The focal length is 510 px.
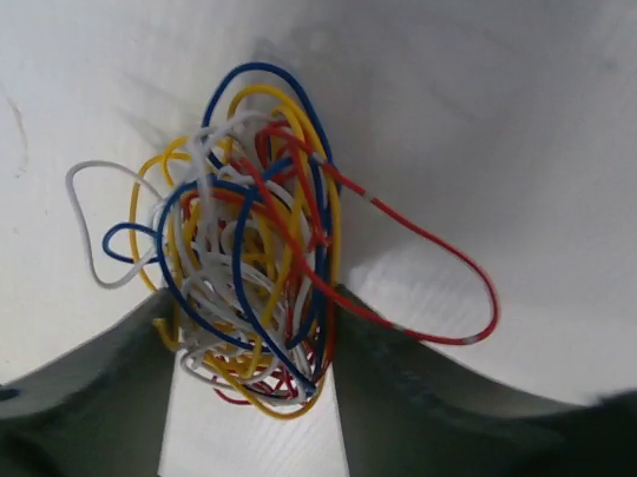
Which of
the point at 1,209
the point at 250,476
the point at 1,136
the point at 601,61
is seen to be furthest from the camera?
the point at 250,476

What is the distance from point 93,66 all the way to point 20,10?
0.026m

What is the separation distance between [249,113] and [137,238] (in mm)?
84

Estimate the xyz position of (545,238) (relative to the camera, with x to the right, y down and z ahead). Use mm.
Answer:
(55, 0, 133)

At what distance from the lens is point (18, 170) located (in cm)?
17.8

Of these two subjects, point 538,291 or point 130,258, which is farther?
point 130,258

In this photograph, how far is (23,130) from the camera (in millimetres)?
165

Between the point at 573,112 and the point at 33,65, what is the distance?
147 millimetres

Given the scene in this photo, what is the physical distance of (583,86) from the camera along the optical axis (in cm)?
10.9

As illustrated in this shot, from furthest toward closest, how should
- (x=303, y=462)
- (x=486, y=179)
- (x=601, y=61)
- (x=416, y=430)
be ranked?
(x=303, y=462), (x=486, y=179), (x=601, y=61), (x=416, y=430)

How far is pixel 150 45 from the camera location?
13.1 centimetres

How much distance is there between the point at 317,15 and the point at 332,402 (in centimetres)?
14.5

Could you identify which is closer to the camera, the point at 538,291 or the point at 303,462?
the point at 538,291

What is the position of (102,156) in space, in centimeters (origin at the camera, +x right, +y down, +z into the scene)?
(-7.2, -2.7, 16.1)

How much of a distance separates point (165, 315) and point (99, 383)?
4.4cm

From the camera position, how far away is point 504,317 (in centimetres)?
15.2

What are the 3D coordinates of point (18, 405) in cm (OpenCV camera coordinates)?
(-4.0, 2.2, 6.3)

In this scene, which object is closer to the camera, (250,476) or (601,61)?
(601,61)

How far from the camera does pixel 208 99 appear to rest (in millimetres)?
136

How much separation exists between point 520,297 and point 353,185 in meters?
0.057

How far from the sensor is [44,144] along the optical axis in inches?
6.53

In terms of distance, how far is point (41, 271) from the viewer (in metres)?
0.215

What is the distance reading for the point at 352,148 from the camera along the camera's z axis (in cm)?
13.3
